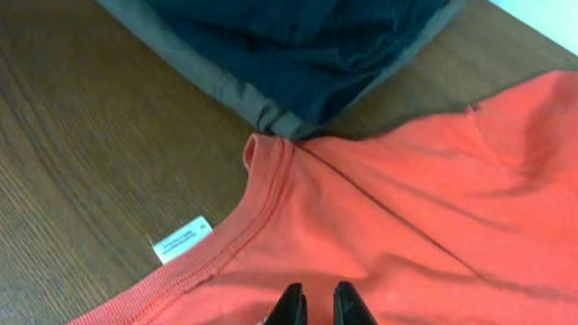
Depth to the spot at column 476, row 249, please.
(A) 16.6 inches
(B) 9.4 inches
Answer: B
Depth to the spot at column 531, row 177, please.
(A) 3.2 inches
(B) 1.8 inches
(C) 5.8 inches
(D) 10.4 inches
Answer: D
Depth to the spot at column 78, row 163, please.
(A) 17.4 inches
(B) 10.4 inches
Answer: B
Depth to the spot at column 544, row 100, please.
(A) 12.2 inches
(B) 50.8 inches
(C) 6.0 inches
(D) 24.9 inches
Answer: A
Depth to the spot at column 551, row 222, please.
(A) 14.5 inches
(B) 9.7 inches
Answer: B
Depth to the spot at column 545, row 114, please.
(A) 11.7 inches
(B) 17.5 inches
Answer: A
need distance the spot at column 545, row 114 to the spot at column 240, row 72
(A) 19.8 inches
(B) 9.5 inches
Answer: B
